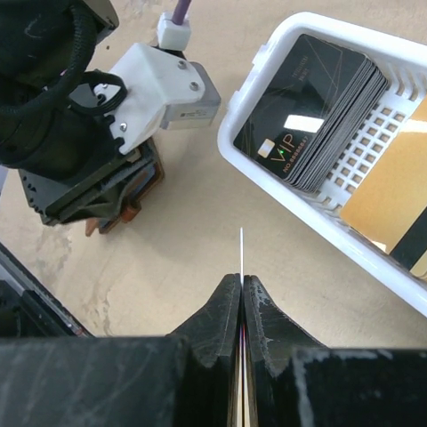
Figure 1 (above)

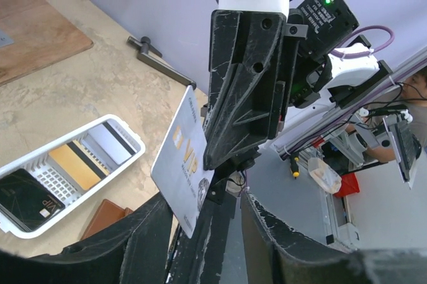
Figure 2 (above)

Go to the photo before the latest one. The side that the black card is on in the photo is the right.
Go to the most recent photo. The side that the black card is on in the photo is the left.
